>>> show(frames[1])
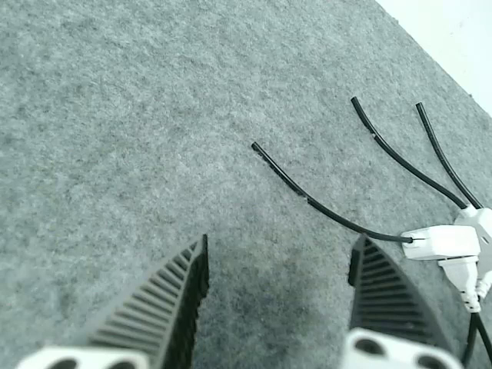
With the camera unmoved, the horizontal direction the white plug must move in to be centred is left.
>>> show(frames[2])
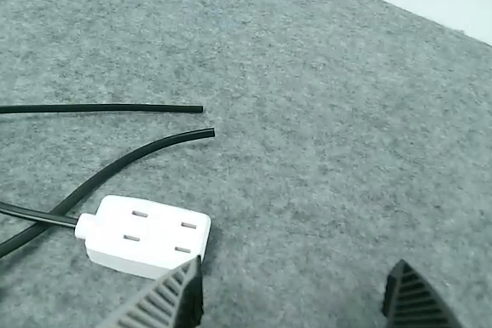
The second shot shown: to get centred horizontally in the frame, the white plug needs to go right.
